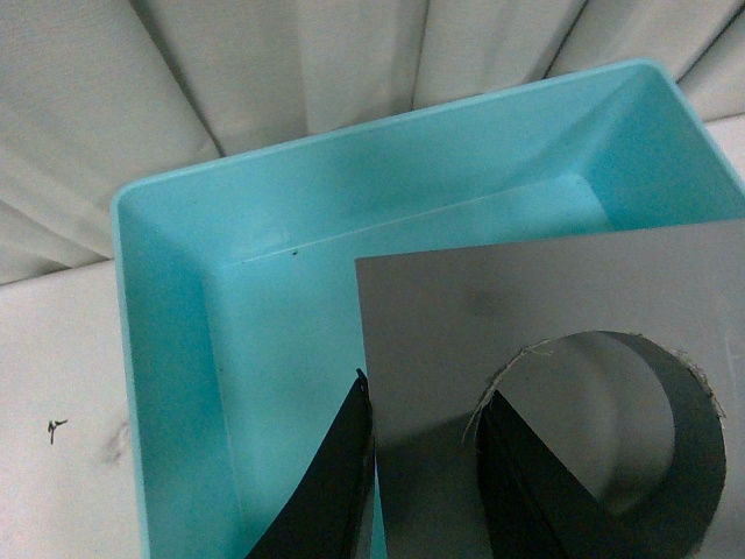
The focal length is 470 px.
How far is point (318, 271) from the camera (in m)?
0.324
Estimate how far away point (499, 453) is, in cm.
7.9
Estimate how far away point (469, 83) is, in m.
0.251
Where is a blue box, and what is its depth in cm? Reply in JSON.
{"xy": [239, 247], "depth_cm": 31.1}
